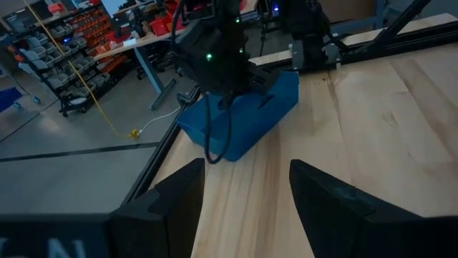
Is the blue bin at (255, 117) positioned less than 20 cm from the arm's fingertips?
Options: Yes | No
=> No
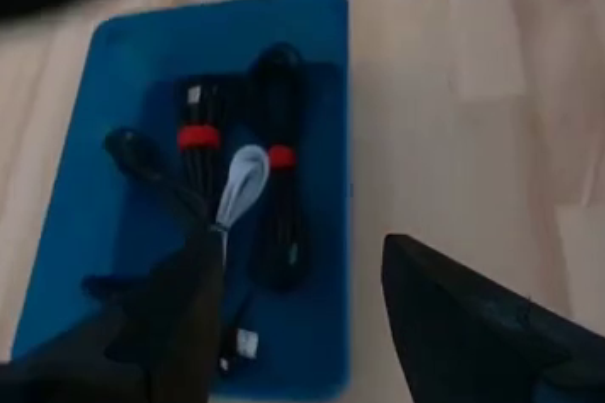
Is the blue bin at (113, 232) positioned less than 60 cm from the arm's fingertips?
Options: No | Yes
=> Yes
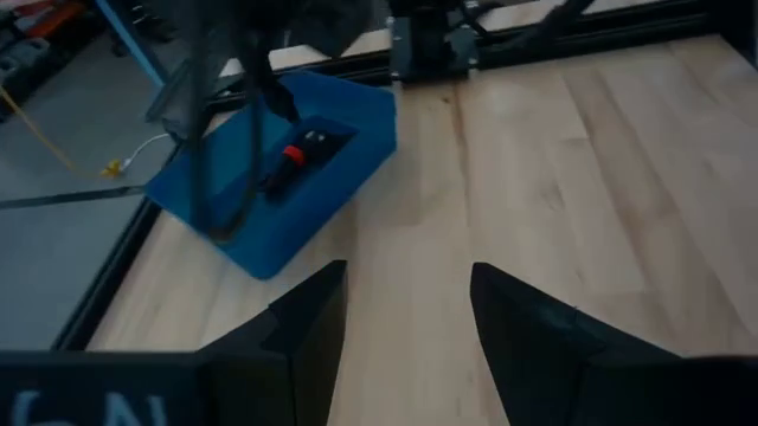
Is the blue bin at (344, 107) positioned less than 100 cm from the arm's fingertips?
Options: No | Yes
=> Yes
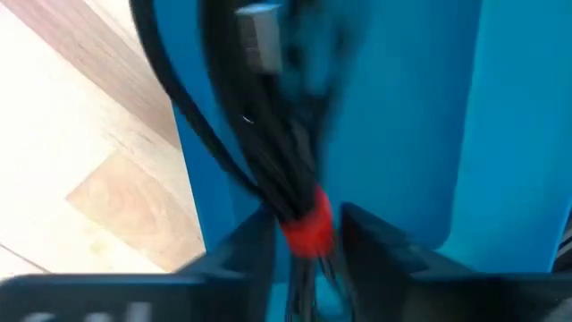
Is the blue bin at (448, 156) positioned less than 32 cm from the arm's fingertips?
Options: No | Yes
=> Yes
